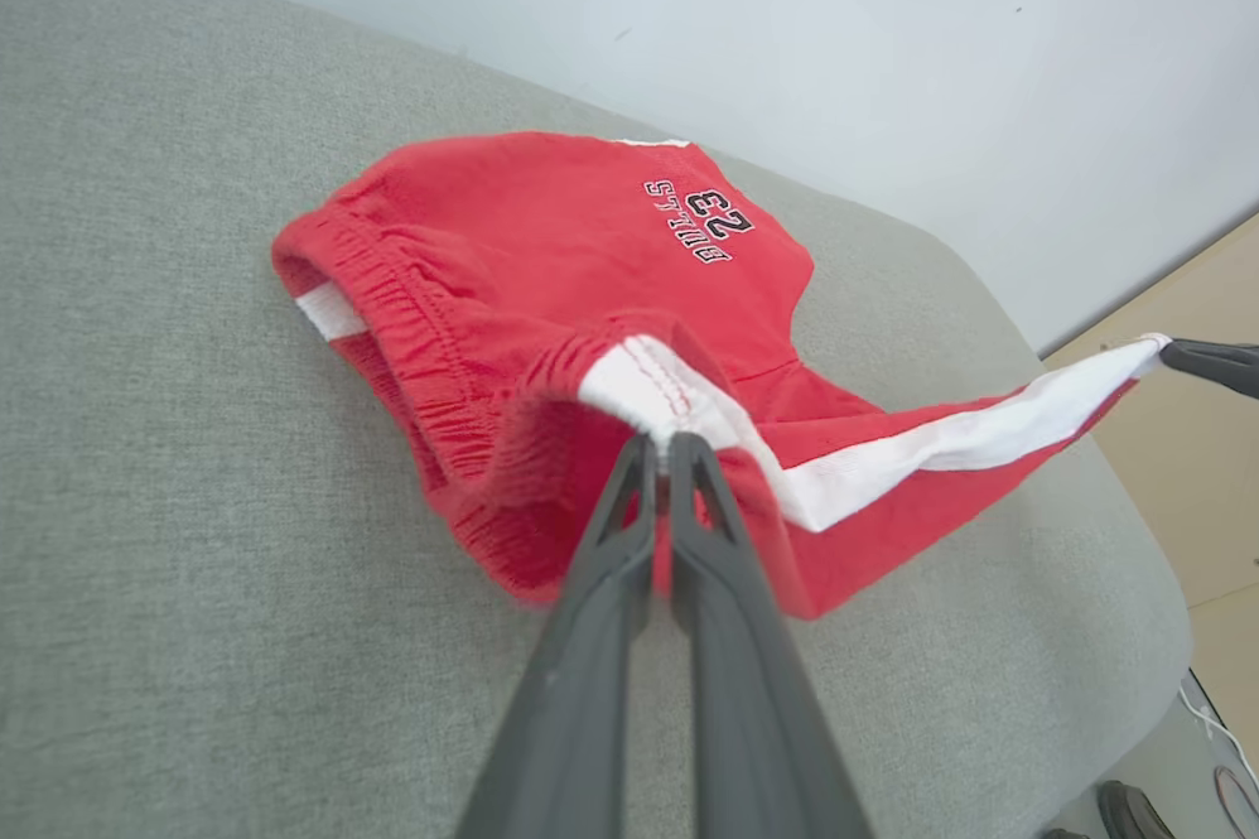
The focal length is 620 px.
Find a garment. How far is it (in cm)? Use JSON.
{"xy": [546, 278], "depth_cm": 24.3}
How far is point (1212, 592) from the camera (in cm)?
126.7
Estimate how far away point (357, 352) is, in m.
0.19
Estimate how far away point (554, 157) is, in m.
0.29
